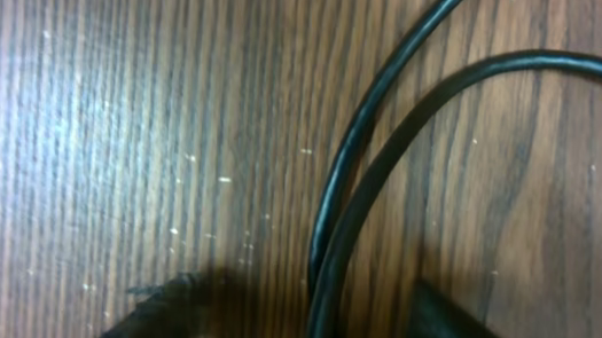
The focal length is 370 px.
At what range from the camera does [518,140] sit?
0.10m

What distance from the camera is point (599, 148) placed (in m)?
0.09

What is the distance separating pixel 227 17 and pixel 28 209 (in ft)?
0.26

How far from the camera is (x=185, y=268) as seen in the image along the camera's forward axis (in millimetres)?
105

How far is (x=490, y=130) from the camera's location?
96 mm

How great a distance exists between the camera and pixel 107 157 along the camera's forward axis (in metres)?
0.10

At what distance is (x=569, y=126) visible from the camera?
95mm

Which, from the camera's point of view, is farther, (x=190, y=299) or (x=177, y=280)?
(x=177, y=280)

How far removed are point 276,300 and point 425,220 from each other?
0.151ft

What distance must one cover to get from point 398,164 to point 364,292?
3.6 cm

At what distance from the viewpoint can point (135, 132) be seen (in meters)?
0.10

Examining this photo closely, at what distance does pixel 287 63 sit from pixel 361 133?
2.7 cm

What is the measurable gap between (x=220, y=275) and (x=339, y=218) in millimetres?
37

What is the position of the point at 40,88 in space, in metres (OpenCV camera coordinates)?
(-0.073, -0.023, 0.105)

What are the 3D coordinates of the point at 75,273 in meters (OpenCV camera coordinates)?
(-0.064, 0.030, 0.108)

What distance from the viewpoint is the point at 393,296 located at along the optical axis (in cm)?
10.1

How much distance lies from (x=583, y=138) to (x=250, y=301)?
0.324ft

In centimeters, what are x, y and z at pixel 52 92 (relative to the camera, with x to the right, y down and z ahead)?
(-7.0, -2.2, 10.5)

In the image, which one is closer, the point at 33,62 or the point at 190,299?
the point at 190,299

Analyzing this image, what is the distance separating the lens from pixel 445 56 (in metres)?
0.10

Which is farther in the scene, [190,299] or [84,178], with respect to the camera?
[84,178]
